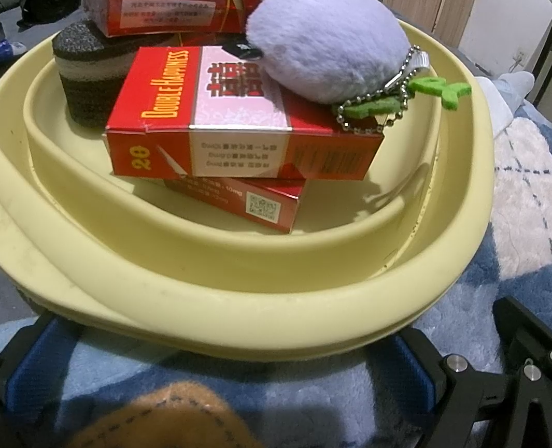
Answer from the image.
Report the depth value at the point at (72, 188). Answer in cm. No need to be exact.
9 cm
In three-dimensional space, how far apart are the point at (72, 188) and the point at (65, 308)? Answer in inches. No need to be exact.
2 in
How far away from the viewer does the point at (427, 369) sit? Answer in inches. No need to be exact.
3 in
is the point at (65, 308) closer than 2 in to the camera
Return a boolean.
false
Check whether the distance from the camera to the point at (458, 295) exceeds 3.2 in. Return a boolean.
true
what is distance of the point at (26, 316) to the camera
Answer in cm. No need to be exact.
8 cm
